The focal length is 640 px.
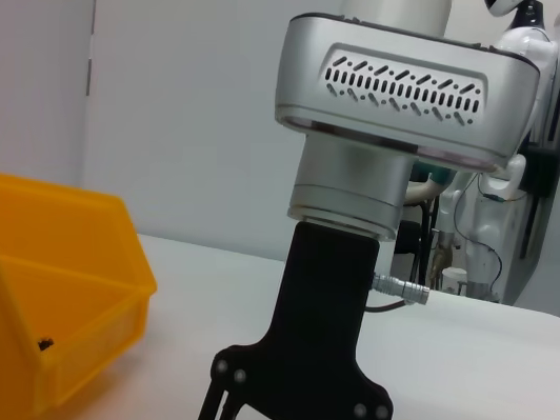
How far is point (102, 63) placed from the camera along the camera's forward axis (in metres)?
0.776

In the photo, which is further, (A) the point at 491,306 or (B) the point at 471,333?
(A) the point at 491,306

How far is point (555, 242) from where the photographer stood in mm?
1936

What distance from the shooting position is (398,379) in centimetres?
51.3

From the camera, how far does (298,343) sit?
0.934 feet

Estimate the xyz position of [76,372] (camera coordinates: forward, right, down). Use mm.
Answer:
(371, -117, 93)

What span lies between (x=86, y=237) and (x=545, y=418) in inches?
14.35

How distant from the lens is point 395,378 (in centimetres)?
51.4

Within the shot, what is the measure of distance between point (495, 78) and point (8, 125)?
21.00 inches

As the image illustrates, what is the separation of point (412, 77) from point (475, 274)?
173.9cm

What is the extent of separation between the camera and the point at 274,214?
781mm

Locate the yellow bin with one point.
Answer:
(33, 313)

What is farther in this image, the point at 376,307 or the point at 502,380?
the point at 376,307

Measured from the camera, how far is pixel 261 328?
571 mm

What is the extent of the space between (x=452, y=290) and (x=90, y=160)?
1544mm

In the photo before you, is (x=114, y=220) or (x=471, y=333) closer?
(x=114, y=220)

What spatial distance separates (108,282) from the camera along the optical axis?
0.460 meters

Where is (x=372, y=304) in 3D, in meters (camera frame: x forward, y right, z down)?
(0.671, 0.096, 0.099)
